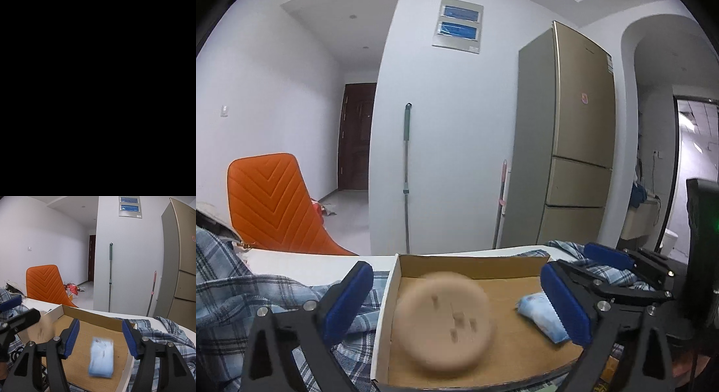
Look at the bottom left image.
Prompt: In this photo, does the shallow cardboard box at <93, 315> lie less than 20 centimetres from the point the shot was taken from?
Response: No

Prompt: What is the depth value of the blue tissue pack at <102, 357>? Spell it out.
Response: Fourteen centimetres

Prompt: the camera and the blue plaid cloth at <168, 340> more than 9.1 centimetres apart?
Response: Yes

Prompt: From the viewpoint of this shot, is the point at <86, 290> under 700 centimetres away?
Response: Yes

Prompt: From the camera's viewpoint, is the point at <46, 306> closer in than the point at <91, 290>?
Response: Yes

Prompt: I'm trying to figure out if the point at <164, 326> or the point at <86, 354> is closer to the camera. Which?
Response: The point at <86, 354>

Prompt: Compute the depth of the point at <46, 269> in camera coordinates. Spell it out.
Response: Seventy-eight centimetres

